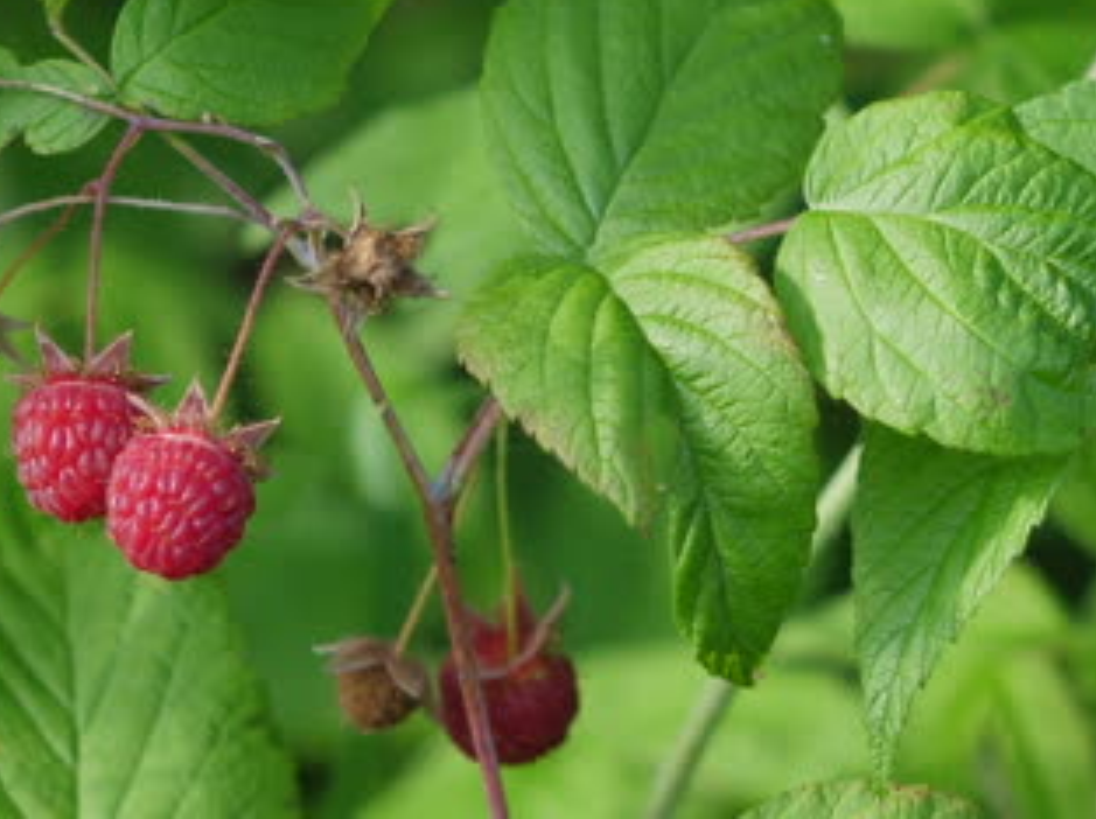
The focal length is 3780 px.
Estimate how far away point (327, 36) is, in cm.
41.2
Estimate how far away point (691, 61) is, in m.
0.423
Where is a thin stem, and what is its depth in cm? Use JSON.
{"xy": [117, 201], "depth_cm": 38.6}
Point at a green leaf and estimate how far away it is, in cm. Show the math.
Location: (670, 418)
Opposite edges: (565, 260), (789, 603)
Span in the image = √((789 - 565)² + (603 - 260)²) = 410 px
Physical span ≈ 4.1 cm
Depth = focal length × physical span / span in the image = 3780 × 4.1 / 410 = 37.8 cm
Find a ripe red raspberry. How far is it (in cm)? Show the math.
Location: (183, 491)
Opposite edges: (141, 568), (211, 418)
Span in the image = √((211 - 141)² + (568 - 418)²) = 166 px
Physical span ≈ 1.7 cm
Depth = focal length × physical span / span in the image = 3780 × 1.7 / 166 = 38.7 cm
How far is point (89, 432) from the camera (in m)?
0.401
